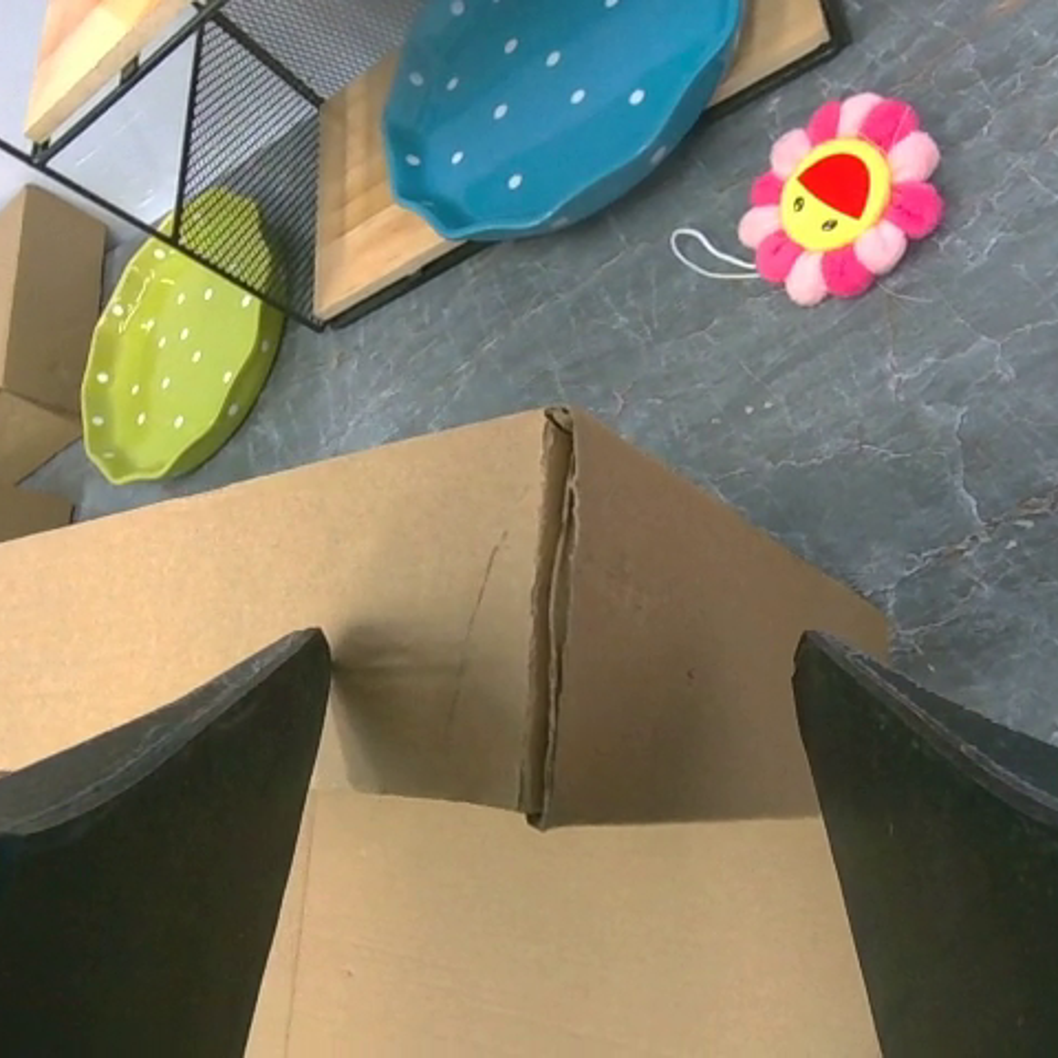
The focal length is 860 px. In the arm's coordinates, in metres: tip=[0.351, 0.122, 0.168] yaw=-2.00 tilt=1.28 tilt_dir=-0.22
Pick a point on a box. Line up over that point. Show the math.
Box: at (563, 629)
Going straight down, the gripper lands at: (560, 651)
Gap right in the image ≈ 0.012 m
Gap up in the image ≈ -0.001 m
Image right, in the arm's axes = (cos(yaw), sin(yaw)) = (cos(-2.00), sin(-2.00)) = (-0.416, -0.909)
Image up, in the arm's axes = (-sin(yaw), cos(yaw)) = (0.909, -0.416)
Move = gap right * image right + gap up * image up = 0.012 * (-0.416, -0.909) + (-0.001) * (0.909, -0.416) = (-0.006, -0.010) m
Target = tip + move = (0.351, 0.122) + (-0.006, -0.010) = (0.345, 0.112) m
Distance to move = sqrt((-0.006)^2 + (-0.010)^2) = 0.012 m
Lined up already (within 0.02 m)? 0.012 < 0.02, so yes
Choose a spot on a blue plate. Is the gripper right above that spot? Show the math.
Blue plate: at (534, 109)
Going straight down, the gripper lands at: (560, 651)
Gap right in the image ≈ -0.095 m
Gap up in the image ≈ 0.281 m
Image right, in the arm's axes = (cos(yaw), sin(yaw)) = (cos(-2.00), sin(-2.00)) = (-0.416, -0.909)
Image up, in the arm's axes = (-sin(yaw), cos(yaw)) = (0.909, -0.416)
Move = gap right * image right + gap up * image up = -0.095 * (-0.416, -0.909) + 0.281 * (0.909, -0.416) = (0.295, -0.031) m
Target = tip + move = (0.351, 0.122) + (0.295, -0.031) = (0.646, 0.091) m
Distance to move = sqrt(0.295^2 + (-0.031)^2) = 0.297 m
Lined up (within 0.02 m)? 0.297 >= 0.02, so no
